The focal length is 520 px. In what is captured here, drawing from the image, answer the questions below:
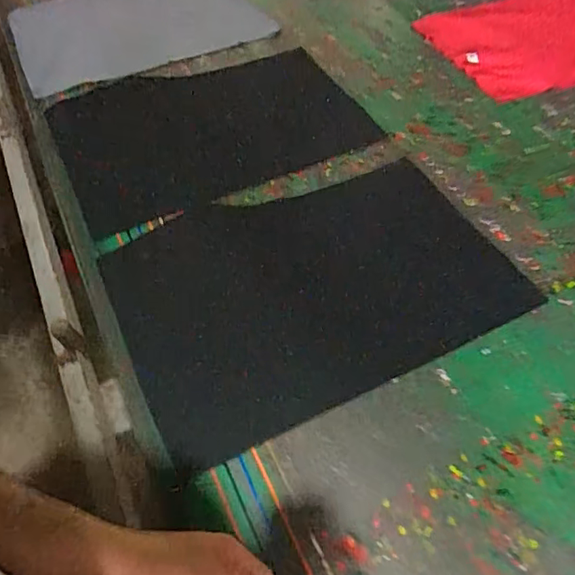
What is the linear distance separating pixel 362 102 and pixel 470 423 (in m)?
0.629

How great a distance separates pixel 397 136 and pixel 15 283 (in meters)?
1.424

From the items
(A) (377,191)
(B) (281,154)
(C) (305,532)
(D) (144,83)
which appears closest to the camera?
(C) (305,532)

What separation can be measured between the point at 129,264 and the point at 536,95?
72.7cm

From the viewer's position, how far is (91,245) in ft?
2.399

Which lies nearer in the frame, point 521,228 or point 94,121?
point 521,228

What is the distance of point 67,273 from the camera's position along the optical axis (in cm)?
73.6

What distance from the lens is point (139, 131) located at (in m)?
1.015

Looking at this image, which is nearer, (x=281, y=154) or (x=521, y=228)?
(x=521, y=228)

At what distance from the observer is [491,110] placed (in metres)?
0.865

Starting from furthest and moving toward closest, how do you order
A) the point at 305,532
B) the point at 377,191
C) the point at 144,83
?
the point at 144,83 → the point at 377,191 → the point at 305,532

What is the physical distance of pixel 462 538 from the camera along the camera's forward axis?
49.7 cm

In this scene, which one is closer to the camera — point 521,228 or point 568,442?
point 568,442

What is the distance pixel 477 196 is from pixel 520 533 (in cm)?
45.6

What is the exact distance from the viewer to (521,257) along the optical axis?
2.270 ft

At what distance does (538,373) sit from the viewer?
58.9 centimetres

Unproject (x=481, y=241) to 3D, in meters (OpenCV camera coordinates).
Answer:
(0.267, -0.064, 0.712)

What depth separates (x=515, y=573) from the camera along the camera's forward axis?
477mm

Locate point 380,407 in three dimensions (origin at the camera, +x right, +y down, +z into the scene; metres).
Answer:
(0.102, 0.131, 0.573)

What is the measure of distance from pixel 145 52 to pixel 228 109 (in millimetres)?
514

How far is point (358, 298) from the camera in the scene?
77.0cm

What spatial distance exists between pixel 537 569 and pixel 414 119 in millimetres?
673

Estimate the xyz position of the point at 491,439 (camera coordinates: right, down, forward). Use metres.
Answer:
(0.216, 0.159, 0.550)
